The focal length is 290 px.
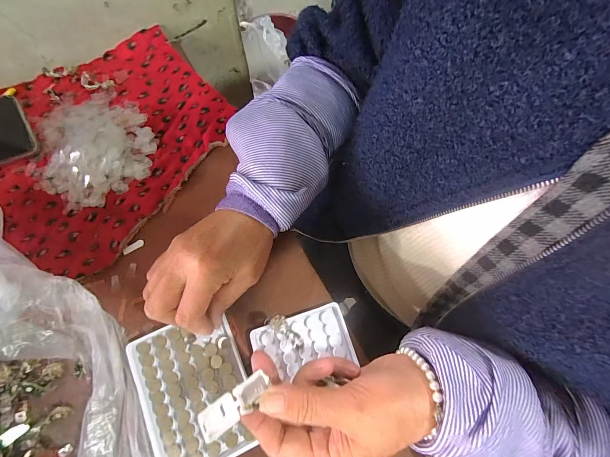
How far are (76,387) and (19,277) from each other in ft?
0.388

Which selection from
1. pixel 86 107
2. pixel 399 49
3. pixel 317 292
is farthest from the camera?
pixel 86 107

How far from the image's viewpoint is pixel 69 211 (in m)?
0.336

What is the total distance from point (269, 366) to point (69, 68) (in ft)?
1.507

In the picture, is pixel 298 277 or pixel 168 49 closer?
pixel 298 277

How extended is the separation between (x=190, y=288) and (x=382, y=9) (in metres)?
0.287

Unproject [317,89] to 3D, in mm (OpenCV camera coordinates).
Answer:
(13, -141, 298)

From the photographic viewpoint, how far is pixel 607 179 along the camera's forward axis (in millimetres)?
159

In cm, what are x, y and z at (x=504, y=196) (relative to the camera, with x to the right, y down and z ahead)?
(14.2, -2.3, 21.0)

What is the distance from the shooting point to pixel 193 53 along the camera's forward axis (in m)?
0.478

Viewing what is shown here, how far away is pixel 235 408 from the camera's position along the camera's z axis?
0.686 ft

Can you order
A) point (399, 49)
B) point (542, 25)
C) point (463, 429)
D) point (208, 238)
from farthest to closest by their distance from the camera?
point (208, 238)
point (399, 49)
point (463, 429)
point (542, 25)

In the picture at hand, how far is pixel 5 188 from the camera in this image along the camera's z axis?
34.1 cm

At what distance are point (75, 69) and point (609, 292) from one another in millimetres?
587

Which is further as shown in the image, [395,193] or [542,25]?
[395,193]

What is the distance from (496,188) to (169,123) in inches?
14.45

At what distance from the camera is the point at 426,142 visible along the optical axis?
0.743ft

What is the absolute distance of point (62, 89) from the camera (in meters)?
0.396

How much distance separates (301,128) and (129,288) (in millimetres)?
250

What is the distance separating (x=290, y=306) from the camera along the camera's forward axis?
314mm

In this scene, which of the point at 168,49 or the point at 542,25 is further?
the point at 168,49

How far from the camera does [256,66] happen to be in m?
1.131

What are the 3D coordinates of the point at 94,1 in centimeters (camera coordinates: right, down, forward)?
(-25.6, -27.6, 35.7)
